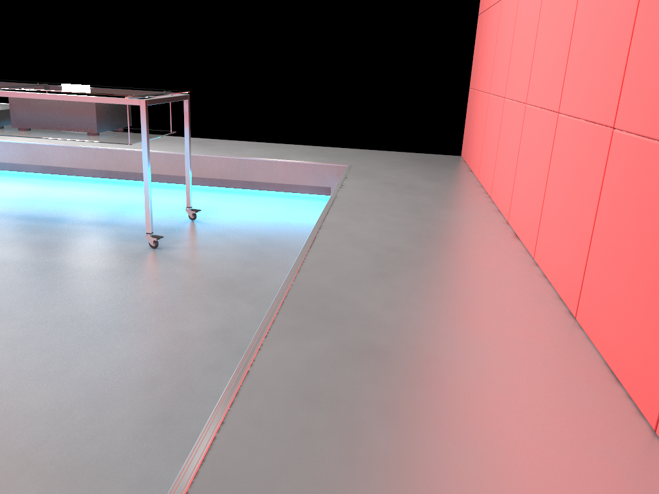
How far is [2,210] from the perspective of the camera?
316 centimetres

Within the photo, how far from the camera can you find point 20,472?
121cm

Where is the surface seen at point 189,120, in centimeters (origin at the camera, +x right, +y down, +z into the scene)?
(-74, -67, 301)

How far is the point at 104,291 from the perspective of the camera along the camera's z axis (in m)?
2.16

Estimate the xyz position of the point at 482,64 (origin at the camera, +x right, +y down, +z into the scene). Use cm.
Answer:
(97, -116, 362)

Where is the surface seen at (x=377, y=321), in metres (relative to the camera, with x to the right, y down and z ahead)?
(0.12, 0.19, 1.44)

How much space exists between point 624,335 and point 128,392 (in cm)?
122

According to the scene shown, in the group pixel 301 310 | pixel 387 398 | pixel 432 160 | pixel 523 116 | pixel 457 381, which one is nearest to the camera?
pixel 387 398

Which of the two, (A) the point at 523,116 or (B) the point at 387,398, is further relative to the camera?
(A) the point at 523,116

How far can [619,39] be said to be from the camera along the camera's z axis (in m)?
1.37

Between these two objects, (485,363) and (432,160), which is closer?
(485,363)

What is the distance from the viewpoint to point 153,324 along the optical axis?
6.28 ft

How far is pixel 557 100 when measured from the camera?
1.86 meters

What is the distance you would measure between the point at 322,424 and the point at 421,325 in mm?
499

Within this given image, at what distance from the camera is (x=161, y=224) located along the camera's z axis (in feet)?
10.0

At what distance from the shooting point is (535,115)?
84.0 inches

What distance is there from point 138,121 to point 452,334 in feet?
12.7

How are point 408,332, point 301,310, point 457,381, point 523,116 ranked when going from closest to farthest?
point 457,381 → point 408,332 → point 301,310 → point 523,116

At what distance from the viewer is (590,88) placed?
155 cm

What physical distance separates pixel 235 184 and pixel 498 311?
2.77 metres

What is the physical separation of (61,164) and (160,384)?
2.86 meters

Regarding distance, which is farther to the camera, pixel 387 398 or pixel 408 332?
pixel 408 332

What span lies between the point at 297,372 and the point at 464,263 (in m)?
0.92
